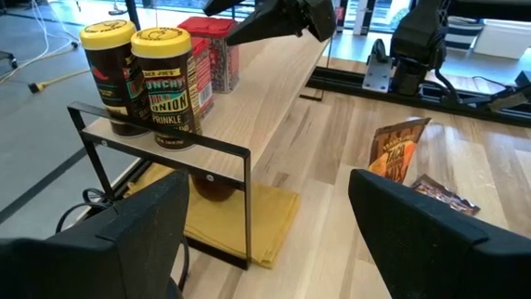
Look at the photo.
Query: Report the distance the yellow-lidded spice jar located at 162,47 lies ahead of the fingertips along the gripper's heading.
Result: 150mm.
Query: sideways and vertical correction to aim the gripper at the yellow cloth located at 213,226?
Result: Left 41mm, down 190mm.
Query: Lateral offset direction of the yellow-lidded spice jar located at 162,47 relative to the TCP: left or right?
Result: Left.
Query: Tell me how much farther the gripper must advance to line up with the yellow cloth located at 213,226.
Result: 232mm.
Query: To get the yellow-lidded spice jar located at 162,47 straight ahead of the gripper, up or down in its camera view?
Result: Up.
